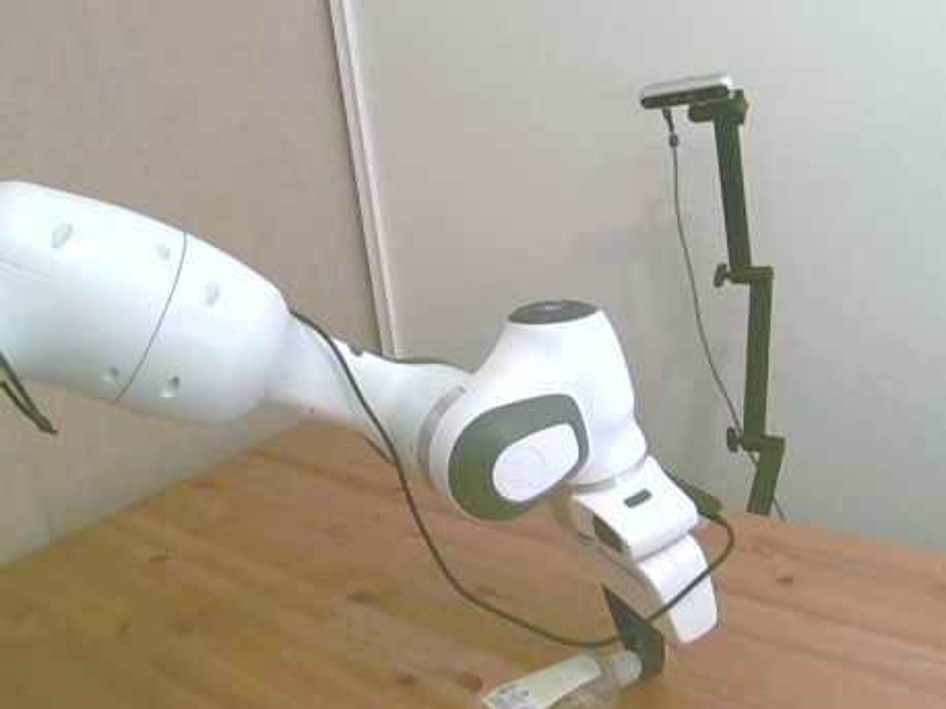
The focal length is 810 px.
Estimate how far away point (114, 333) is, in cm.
42.0
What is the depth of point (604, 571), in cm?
67.3
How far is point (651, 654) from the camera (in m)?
0.68
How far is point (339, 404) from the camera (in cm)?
61.3
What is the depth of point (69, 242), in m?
0.41
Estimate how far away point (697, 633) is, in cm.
58.3
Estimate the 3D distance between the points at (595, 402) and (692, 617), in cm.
16.8
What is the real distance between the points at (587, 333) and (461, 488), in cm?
14.1
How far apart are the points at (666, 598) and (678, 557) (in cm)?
3.0
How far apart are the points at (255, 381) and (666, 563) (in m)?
0.32
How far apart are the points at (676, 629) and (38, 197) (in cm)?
49.9
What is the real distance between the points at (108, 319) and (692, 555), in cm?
42.5
